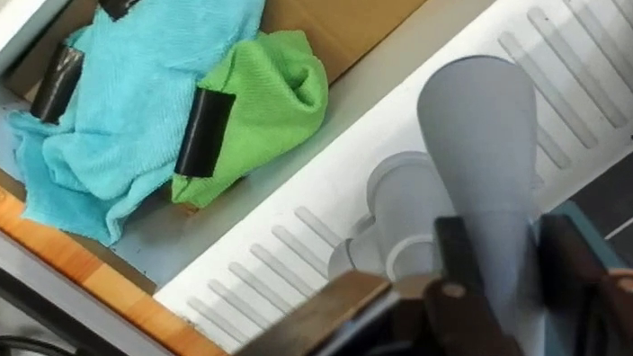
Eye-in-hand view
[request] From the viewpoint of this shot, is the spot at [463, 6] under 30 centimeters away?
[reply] No.
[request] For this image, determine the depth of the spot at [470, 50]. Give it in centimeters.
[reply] Somewhere near 33.2 centimeters.
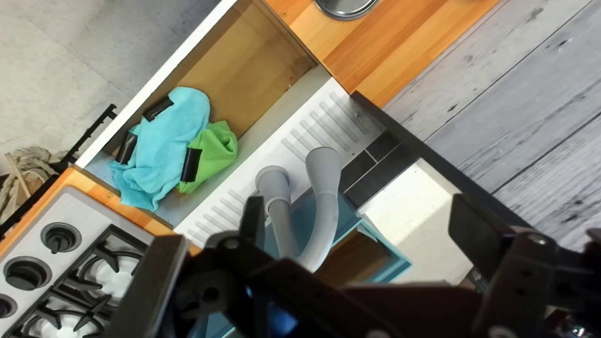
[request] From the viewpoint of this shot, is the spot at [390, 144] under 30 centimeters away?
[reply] No.
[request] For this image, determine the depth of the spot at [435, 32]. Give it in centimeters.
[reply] Somewhere near 42.2 centimeters.
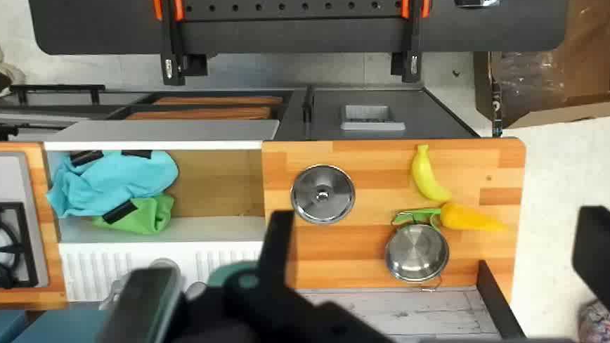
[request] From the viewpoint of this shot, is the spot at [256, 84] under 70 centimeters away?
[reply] No.
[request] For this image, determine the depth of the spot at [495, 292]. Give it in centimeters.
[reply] Somewhere near 70.3 centimeters.
